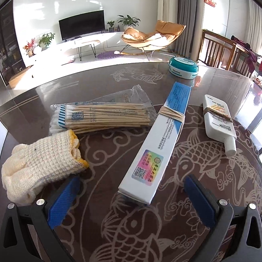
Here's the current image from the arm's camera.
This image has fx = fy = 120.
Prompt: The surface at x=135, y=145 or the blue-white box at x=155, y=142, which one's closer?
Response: The blue-white box at x=155, y=142

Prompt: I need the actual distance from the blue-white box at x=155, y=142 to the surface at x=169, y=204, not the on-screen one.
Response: Roughly 6.4 cm

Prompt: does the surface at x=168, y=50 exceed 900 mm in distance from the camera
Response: Yes

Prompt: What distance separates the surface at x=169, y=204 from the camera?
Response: Roughly 10.0 cm

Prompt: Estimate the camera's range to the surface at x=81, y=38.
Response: Roughly 172.0 cm

